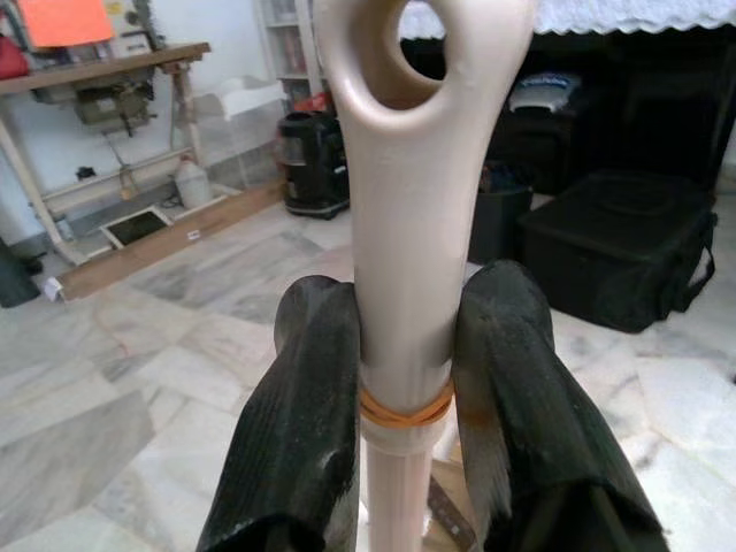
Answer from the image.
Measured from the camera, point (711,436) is 91.6 cm away.
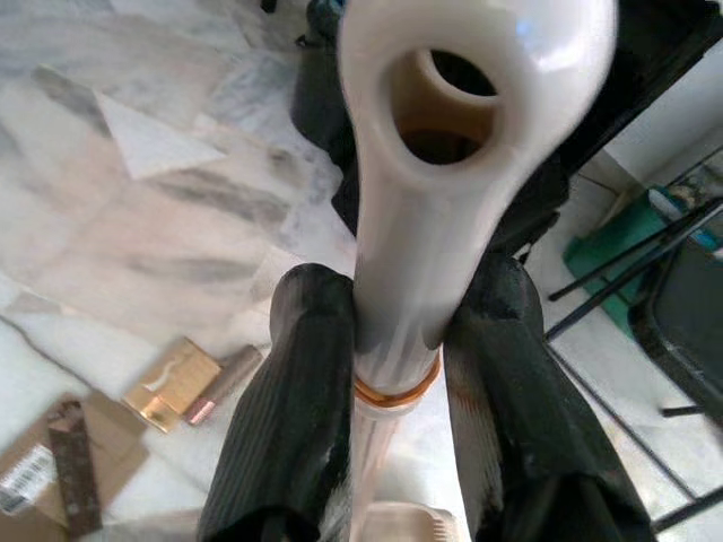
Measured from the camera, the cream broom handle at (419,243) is 6.9 cm away.
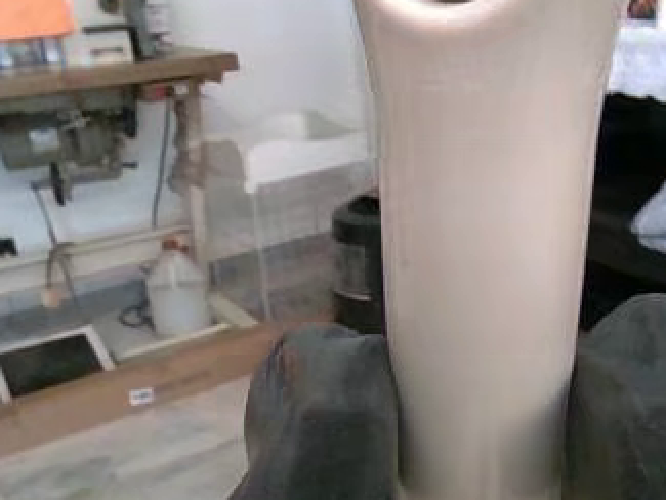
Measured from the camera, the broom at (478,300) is 8.0 cm away.
